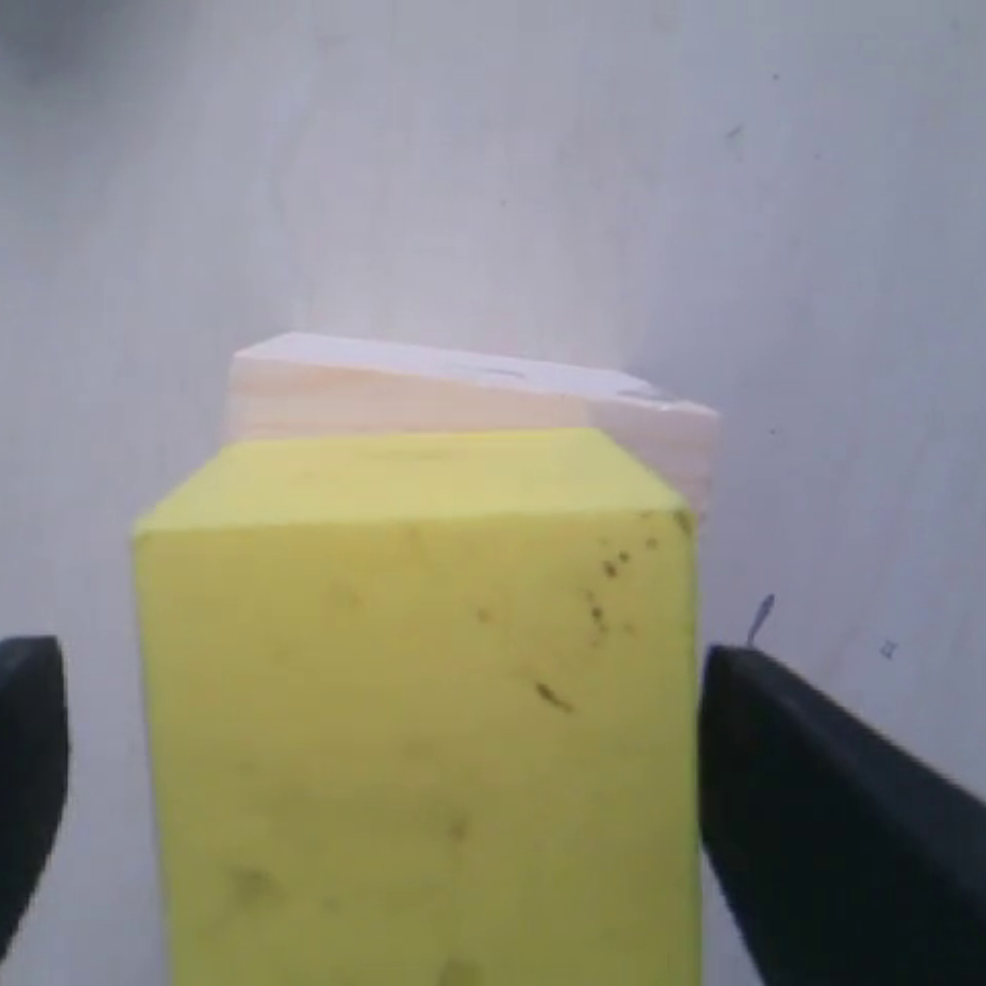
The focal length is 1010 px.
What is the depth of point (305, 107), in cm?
23.1
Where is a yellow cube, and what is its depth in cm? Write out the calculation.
Location: (420, 662)
Edge pixels: (148, 712), (694, 706)
Size in pixels = √((694 - 148)² + (712 - 706)²) = 546 px
Real size ≈ 5.8 cm
Depth = focal length × real size / size in pixels = 1010 × 5.8 / 546 = 10.7 cm
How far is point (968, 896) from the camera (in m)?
0.070
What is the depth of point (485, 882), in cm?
11.0
